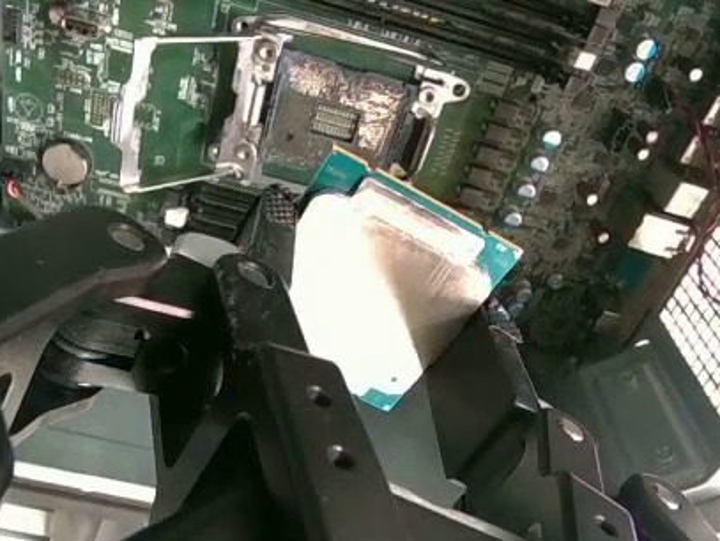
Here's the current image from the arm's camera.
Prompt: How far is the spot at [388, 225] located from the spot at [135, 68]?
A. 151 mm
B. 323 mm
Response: A.

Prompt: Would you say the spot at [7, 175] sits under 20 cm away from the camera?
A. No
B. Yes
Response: A.

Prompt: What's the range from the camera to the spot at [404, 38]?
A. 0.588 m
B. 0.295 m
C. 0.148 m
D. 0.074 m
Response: B.

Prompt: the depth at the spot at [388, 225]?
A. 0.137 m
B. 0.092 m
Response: A.

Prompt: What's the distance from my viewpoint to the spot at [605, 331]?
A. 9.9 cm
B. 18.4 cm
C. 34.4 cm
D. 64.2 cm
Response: C.

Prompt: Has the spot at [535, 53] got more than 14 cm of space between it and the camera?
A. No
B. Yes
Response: B.

